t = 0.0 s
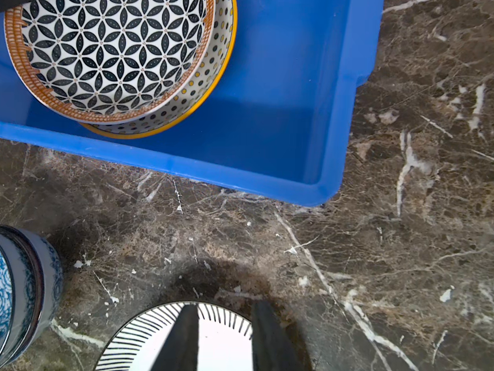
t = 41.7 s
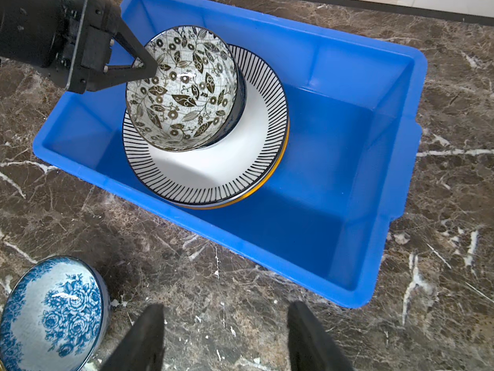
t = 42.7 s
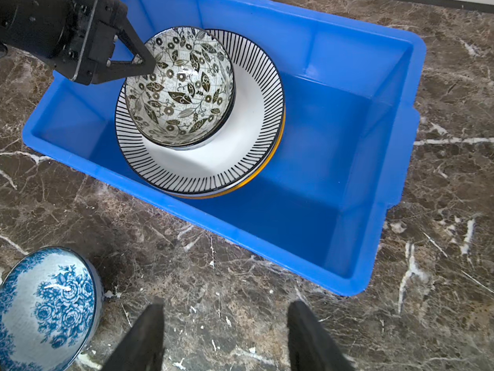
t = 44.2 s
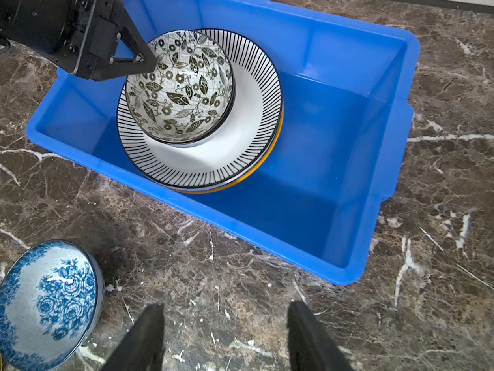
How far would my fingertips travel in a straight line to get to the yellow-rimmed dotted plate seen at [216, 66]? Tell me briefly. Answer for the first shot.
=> The yellow-rimmed dotted plate seen at [216, 66] is 19.6 cm away.
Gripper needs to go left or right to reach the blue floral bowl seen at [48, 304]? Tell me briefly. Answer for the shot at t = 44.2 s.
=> The answer is left.
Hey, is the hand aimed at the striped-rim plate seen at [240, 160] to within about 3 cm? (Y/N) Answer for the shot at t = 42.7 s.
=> N
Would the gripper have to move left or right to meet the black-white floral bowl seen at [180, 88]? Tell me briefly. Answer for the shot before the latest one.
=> Easy: left.
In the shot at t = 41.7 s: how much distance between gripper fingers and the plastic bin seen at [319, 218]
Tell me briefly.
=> It measures 24.9 cm.
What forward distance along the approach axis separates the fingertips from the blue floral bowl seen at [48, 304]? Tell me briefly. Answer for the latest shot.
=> 15.3 cm in the pointing direction.
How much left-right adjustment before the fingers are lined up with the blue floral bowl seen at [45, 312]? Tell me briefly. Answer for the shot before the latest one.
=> It comes to 20.9 cm to the left.
